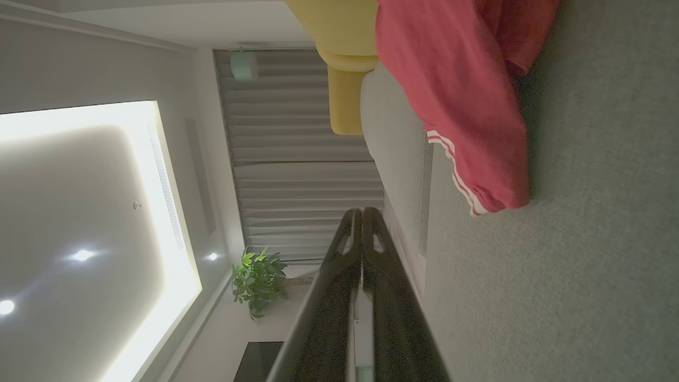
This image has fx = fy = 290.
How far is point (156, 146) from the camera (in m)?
2.763
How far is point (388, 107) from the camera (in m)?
0.920
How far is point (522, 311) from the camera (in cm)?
19.8
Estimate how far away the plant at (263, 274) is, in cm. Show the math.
Physical span ≈ 72.3 cm
Endpoints: (234, 298), (280, 262)
Span in the image = √((280 - 234)² + (298 - 262)²) = 58 px
Depth = focal length · physical span / span in the image = 290 · 72.3 / 58 = 361.5 cm
